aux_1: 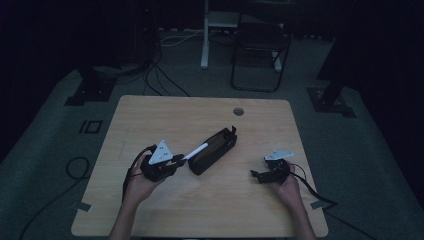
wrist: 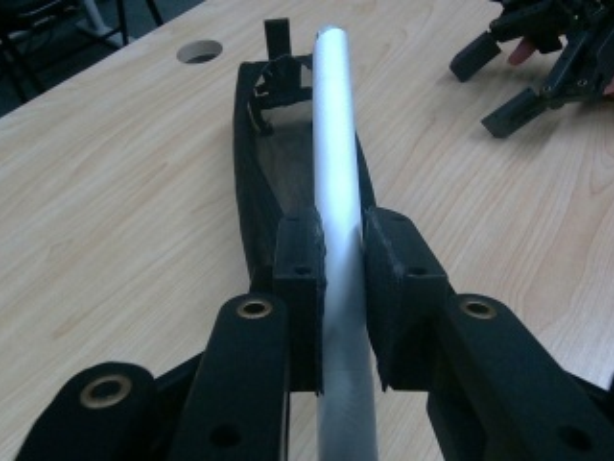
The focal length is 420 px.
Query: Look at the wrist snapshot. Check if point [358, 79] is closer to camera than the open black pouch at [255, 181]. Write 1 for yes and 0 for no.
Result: 0
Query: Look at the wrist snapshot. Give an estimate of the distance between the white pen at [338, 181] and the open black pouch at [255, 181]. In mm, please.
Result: ~109 mm
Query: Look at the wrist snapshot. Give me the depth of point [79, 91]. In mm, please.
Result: It's about 415 mm away.
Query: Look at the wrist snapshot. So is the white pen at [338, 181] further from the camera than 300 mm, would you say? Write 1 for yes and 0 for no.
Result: 0
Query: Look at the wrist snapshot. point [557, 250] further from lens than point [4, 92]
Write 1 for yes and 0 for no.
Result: 0
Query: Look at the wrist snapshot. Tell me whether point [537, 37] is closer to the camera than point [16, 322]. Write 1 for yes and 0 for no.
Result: 0
